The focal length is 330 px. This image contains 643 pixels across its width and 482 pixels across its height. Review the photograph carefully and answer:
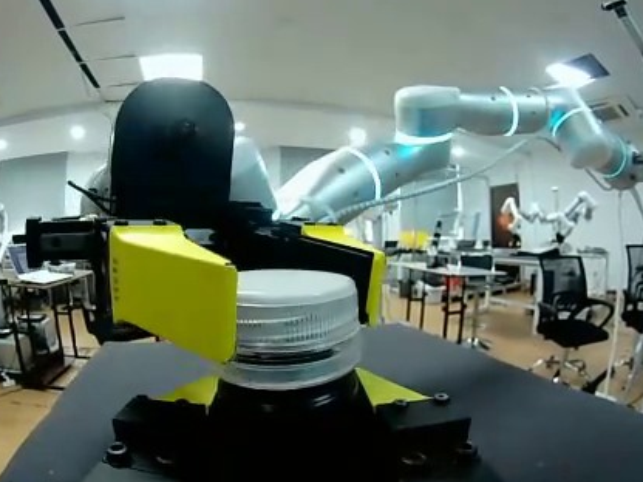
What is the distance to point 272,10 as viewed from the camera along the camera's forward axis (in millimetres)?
1757

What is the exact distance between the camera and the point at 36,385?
1.431 meters

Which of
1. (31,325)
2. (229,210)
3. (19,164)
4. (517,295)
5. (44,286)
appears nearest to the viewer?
(229,210)

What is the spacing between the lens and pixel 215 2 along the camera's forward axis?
1.586m

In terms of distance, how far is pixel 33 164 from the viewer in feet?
10.755

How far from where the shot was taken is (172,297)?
68mm

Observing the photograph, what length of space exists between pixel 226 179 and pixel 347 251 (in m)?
0.088

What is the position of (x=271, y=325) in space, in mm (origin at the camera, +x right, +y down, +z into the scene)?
(-11, 19, 73)

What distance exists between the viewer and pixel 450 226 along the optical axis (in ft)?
17.033

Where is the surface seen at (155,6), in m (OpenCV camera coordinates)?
(-0.999, -1.511, 1.487)

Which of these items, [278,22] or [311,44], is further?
[311,44]

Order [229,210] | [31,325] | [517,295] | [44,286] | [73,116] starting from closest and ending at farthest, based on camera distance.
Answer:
[229,210] → [44,286] → [31,325] → [73,116] → [517,295]

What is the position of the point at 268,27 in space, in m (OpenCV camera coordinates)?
(-0.337, -1.535, 1.960)

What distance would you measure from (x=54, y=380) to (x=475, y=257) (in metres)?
3.662

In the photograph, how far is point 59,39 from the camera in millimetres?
1439

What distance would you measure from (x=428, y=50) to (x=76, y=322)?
449.4 cm

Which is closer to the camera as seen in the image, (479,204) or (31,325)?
(31,325)

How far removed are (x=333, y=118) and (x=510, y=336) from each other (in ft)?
10.803

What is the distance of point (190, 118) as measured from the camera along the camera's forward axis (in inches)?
6.34

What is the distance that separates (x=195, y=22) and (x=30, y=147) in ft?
10.962

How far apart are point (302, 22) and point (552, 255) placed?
247.7cm

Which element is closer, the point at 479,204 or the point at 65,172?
the point at 65,172

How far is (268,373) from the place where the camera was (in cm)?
7.5
